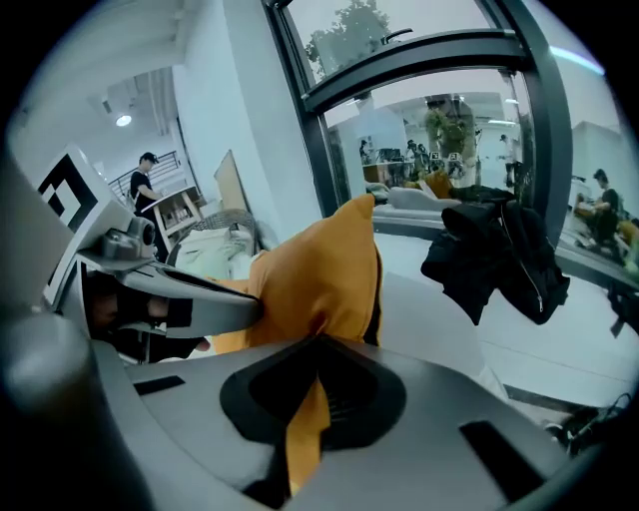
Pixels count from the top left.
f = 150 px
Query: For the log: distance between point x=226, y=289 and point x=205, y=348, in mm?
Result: Roughly 61 mm in a straight line.
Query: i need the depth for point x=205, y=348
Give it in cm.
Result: Roughly 10.7 cm.
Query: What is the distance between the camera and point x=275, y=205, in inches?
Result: It's 23.7 in away.
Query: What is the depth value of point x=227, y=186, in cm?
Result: It's 93.9 cm away.
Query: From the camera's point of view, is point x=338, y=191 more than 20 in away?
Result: Yes
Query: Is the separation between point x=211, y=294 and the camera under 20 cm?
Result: Yes
